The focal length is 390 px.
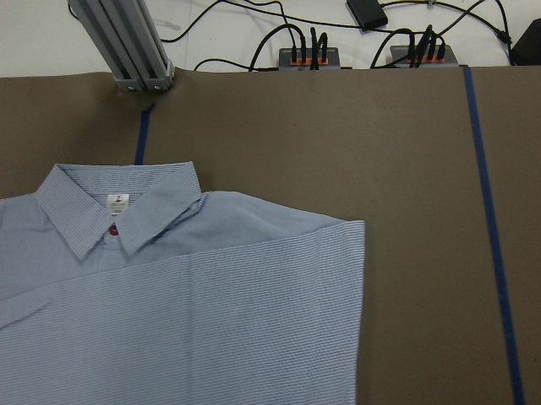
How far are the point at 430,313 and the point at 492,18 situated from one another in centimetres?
52.3

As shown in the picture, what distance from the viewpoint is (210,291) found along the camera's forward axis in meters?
0.409

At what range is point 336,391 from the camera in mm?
370

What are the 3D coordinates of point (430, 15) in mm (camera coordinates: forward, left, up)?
(649, -265, 310)

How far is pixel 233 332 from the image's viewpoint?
394 millimetres

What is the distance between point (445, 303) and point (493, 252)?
0.255ft

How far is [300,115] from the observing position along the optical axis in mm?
478

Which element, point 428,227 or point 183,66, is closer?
point 428,227

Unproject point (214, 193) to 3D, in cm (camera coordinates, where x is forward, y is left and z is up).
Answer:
(44.5, 6.5, 0.9)

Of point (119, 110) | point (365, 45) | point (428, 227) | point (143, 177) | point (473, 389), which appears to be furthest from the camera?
point (365, 45)

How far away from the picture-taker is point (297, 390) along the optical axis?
1.222ft

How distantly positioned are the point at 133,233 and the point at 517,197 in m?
0.428

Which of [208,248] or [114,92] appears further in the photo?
[114,92]

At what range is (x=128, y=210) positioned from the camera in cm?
44.0

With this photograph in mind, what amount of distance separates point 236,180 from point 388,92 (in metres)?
0.219

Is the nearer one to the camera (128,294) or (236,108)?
(128,294)

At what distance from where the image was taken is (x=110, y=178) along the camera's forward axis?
45.9 centimetres

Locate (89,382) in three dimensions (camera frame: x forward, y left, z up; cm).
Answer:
(38.3, 17.9, -17.8)

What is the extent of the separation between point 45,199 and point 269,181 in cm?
26.0

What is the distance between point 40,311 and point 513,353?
479 millimetres

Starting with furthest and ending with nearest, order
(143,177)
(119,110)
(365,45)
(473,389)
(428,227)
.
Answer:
(365,45)
(119,110)
(143,177)
(428,227)
(473,389)

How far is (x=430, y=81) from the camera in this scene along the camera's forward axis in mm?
487

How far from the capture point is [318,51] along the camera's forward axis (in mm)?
589
